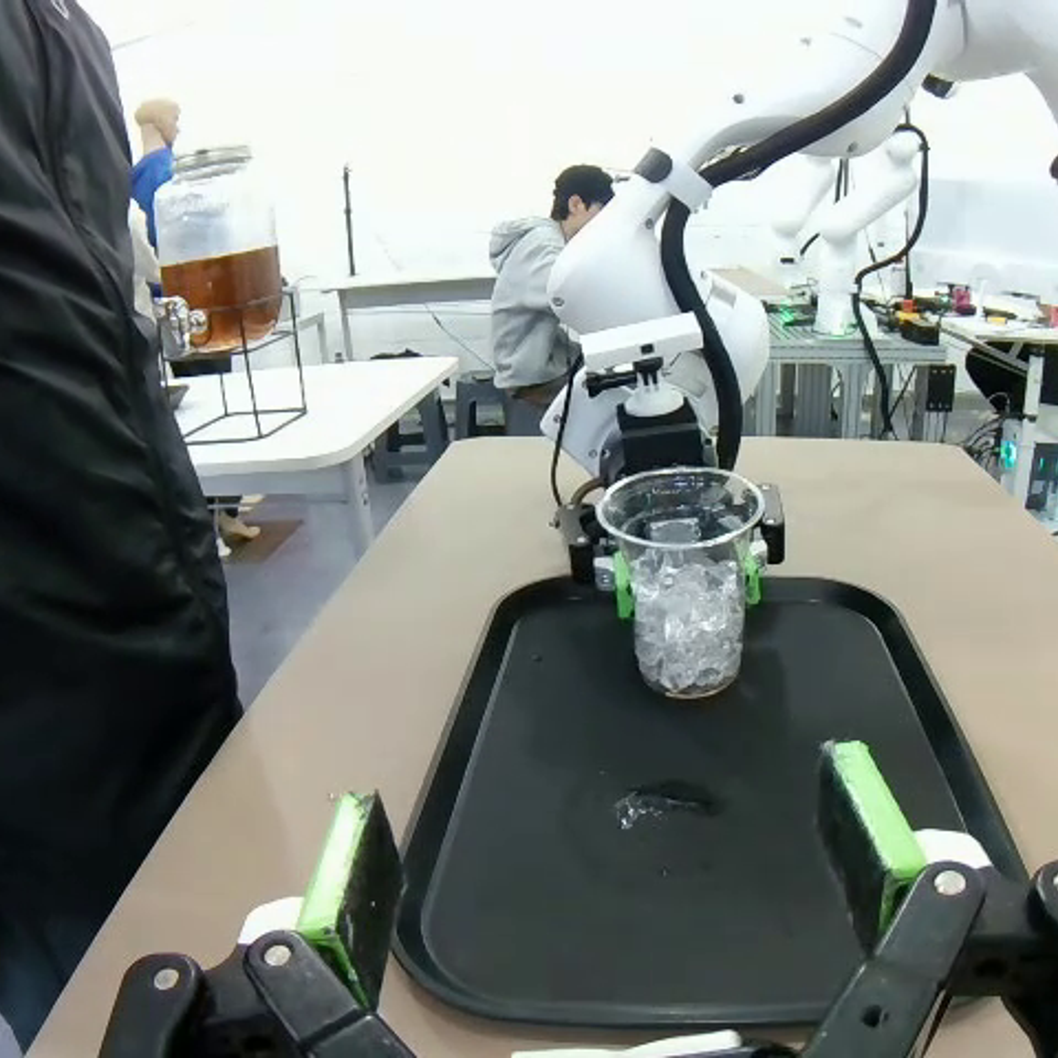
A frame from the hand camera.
**Planning a pinch grasp on the cup at column 686, row 587: how wide is it? Use inches. Number only.**
3.3

**What's the z-distance of the jar at column 217, row 243 from the camera? Use inches. Number only.**
33.7

**Say the depth of the cup at column 686, row 587. Use inches. Number only.**
15.9

**I want to know how far the cup at column 686, row 587 is from the jar at column 217, row 243. Use inches. Number only.**
30.6

**What does the cup at column 686, row 587 measure lengthwise? Use inches. Number only.**
5.1

